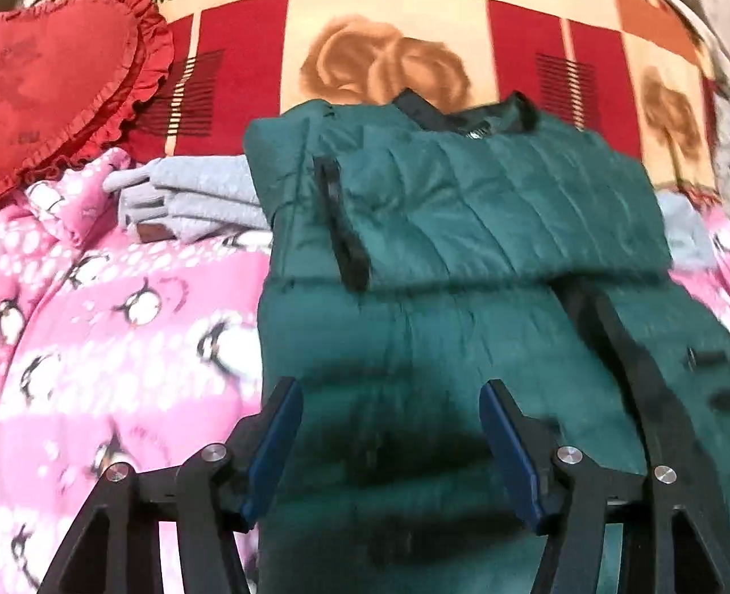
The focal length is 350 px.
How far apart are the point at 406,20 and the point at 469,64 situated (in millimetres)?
98

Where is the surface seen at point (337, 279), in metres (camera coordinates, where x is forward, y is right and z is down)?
(0.222, -0.017, -0.011)

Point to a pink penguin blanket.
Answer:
(82, 300)

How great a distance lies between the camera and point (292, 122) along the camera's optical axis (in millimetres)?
280

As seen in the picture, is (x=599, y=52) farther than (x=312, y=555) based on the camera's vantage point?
Yes

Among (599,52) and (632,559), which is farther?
(599,52)

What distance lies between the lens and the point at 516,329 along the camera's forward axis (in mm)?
203

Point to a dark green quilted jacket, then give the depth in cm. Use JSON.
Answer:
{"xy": [452, 249], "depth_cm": 21.9}

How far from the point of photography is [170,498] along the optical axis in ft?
0.209

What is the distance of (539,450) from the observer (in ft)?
0.241

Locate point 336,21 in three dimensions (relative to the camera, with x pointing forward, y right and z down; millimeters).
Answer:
(327, -41, -330)

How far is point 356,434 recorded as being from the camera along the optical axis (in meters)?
0.155

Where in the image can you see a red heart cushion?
(37, 90)

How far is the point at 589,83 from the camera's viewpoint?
368 millimetres

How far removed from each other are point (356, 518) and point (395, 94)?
1.327 feet

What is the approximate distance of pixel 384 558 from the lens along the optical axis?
11.6cm

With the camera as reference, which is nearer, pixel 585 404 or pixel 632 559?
pixel 632 559

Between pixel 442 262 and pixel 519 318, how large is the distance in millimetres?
63

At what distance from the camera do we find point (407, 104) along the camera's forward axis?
34.4 centimetres

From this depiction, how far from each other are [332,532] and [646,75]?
0.718 meters
